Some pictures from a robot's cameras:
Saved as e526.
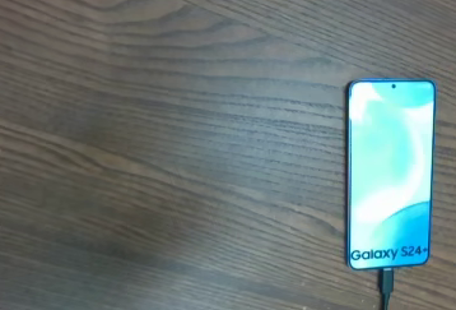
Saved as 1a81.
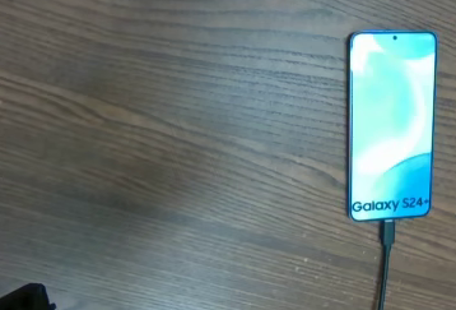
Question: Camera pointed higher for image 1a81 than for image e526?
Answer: no

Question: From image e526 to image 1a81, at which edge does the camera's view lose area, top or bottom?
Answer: top

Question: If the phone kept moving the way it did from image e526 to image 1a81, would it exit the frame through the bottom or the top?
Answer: the top

